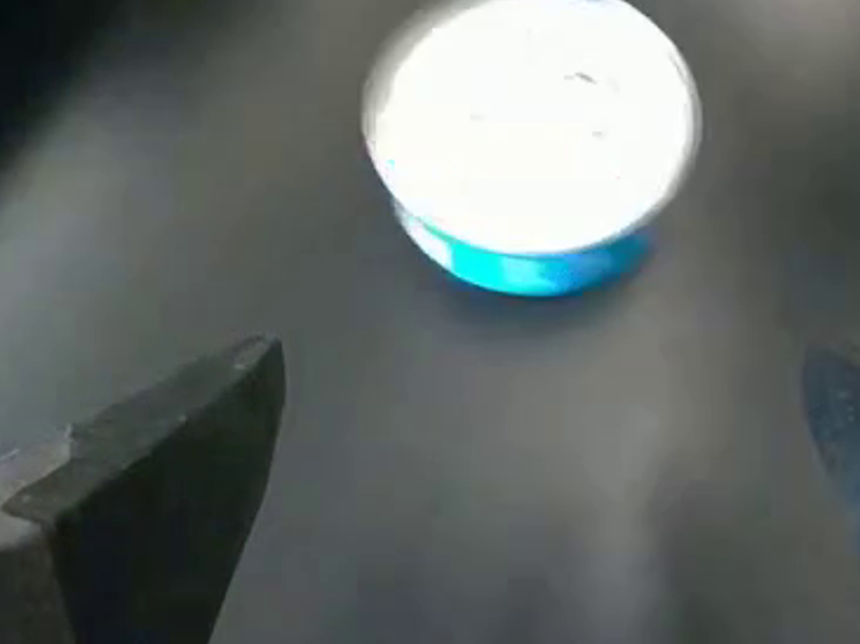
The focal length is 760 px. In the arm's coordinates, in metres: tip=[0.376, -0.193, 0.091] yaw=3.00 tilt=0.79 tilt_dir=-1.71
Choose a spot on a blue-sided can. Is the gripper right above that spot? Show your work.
Blue-sided can: pixel (532, 132)
Where the gripper would land: (516, 467)
Offset right in the image ≈ 0.004 m
Offset up in the image ≈ 0.077 m
Image right, in the arm's axes = (cos(yaw), sin(yaw)) = (cos(3.00), sin(3.00)) = (-0.990, 0.141)
Image up, in the arm's axes = (-sin(yaw), cos(yaw)) = (-0.141, -0.990)
Move = offset right * image right + offset up * image up = 0.004 * (-0.990, 0.141) + 0.077 * (-0.141, -0.990) = (-0.015, -0.076) m
New position = tip + move = (0.376, -0.193) + (-0.015, -0.076) = (0.361, -0.269) m
Distance to move = sqrt((-0.015)^2 + (-0.076)^2) = 0.077 m
Lined up (within 0.02 m)? 0.077 >= 0.02, so no
